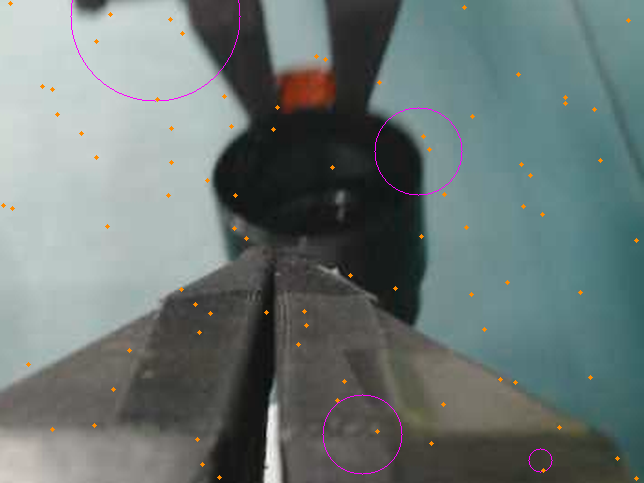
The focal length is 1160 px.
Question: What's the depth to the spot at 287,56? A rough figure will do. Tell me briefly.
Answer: 63 cm.

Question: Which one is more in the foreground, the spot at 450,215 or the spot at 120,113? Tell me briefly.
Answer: the spot at 450,215

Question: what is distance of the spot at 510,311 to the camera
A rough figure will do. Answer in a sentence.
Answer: That's 47 cm.

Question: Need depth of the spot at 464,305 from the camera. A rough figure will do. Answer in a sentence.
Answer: The depth is 48 cm.

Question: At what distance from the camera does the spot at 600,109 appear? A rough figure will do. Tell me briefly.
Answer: 57 cm or so.

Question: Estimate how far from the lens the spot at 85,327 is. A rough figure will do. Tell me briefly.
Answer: Around 50 cm.

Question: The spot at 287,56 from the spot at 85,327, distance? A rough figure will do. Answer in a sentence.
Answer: It's about 21 cm.

